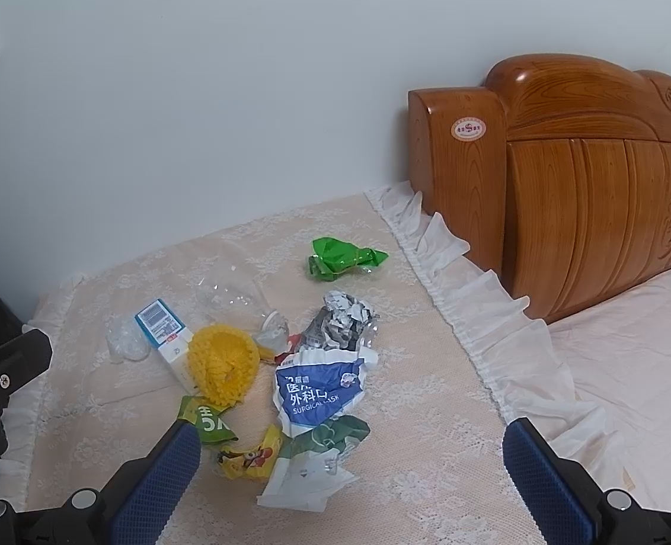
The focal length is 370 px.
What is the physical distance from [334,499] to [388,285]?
0.268m

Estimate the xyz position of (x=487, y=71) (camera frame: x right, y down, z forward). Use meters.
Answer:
(0.254, -0.357, 0.526)

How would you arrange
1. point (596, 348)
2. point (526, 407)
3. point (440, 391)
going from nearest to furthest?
point (526, 407) < point (440, 391) < point (596, 348)

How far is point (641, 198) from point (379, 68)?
625 millimetres

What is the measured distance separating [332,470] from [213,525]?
0.422ft

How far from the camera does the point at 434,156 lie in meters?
0.496

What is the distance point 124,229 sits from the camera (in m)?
0.547

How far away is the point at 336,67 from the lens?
0.484 metres

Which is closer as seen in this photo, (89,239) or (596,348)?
(89,239)

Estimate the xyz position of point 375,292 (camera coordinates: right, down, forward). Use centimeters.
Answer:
(4.9, 2.5, 45.1)

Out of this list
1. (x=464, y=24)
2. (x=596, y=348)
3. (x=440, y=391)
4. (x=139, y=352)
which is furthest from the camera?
(x=596, y=348)

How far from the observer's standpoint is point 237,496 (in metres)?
0.274

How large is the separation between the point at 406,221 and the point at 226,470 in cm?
42.0

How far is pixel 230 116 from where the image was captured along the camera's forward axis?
49.3cm

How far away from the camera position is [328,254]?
45.5 cm

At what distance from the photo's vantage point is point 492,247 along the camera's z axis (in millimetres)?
593

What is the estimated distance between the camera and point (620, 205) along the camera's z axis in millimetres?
583

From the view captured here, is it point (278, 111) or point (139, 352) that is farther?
point (278, 111)

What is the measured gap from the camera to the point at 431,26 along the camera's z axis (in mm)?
461

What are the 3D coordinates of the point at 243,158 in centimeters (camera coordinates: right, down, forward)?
(-14.3, -18.0, 54.0)

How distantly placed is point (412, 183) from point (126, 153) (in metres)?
0.461

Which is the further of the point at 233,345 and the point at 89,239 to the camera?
the point at 89,239

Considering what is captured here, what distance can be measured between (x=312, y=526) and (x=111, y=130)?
0.563 metres
